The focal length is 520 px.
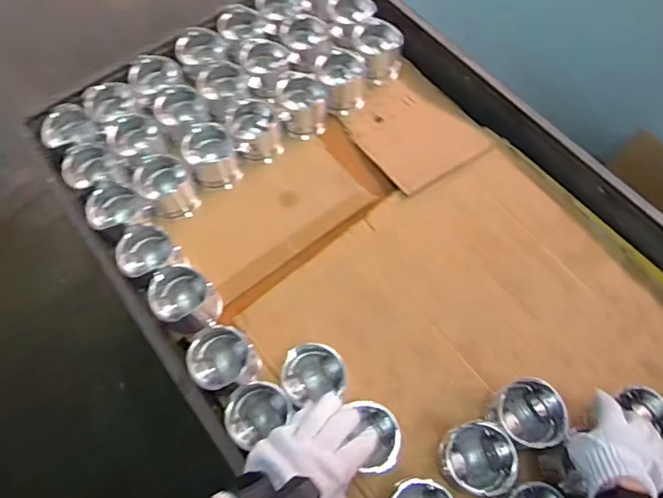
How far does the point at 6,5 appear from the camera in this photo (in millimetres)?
2266

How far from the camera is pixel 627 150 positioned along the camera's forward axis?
1.366m

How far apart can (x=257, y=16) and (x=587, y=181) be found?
2.264ft

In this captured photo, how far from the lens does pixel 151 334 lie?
772 millimetres

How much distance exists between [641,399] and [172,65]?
37.62 inches

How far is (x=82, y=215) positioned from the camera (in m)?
0.854

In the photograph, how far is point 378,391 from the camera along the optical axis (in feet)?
2.533

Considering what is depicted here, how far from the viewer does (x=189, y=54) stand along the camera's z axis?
1.000 meters

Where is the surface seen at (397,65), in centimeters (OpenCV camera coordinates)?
(13.3, -36.7, 104.8)

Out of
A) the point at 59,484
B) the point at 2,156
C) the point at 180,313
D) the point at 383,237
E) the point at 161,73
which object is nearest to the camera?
the point at 180,313

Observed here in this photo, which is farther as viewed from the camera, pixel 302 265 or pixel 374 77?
pixel 374 77

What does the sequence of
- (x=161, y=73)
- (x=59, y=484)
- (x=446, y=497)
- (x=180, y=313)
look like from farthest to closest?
(x=59, y=484) → (x=161, y=73) → (x=180, y=313) → (x=446, y=497)

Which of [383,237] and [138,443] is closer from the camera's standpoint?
[383,237]

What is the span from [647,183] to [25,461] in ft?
5.730

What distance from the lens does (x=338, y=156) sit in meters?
0.976

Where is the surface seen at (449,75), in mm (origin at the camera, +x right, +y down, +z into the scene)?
(226, -335, 1008)

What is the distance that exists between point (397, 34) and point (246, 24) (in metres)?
0.303

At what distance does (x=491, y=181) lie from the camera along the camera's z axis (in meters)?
0.906

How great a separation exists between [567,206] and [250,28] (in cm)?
70.2

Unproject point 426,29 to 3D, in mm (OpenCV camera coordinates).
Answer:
(182, -421, 1004)

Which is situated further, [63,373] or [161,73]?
[63,373]

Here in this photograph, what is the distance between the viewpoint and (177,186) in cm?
90.5

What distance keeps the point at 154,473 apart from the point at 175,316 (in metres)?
0.760
